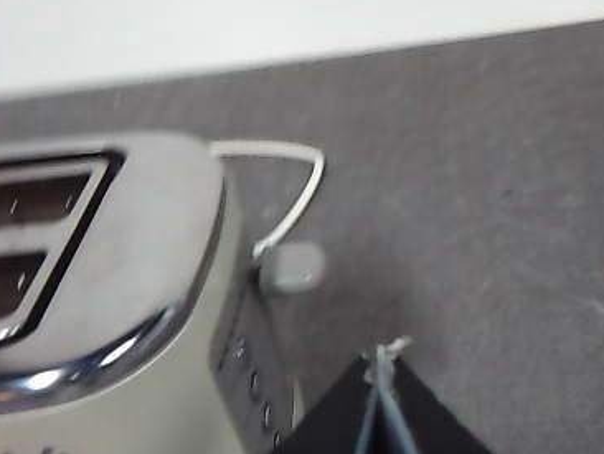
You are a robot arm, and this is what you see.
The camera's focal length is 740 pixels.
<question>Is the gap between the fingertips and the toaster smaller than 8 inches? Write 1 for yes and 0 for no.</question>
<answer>1</answer>
